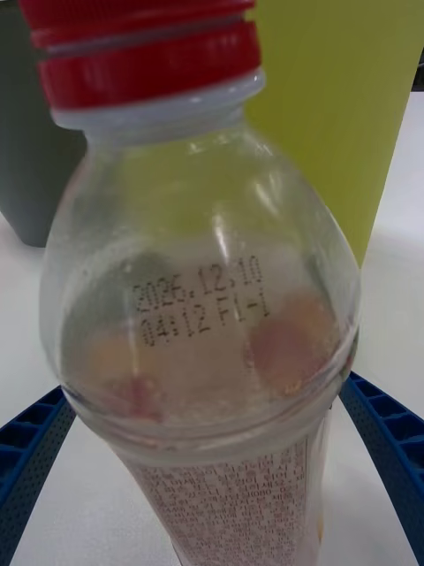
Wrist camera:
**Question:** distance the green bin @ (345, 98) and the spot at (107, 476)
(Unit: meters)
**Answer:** Somewhere around 0.220 m.

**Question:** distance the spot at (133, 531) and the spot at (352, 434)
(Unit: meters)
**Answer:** Somewhere around 0.124 m.

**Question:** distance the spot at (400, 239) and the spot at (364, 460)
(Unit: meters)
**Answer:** Somewhere around 0.215 m.

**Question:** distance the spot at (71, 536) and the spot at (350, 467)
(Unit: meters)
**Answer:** Somewhere around 0.144 m.

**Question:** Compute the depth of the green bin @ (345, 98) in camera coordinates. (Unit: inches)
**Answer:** It's 5.6 in away.

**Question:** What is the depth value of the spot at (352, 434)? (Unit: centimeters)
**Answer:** The camera is 19.1 cm from the spot at (352, 434).

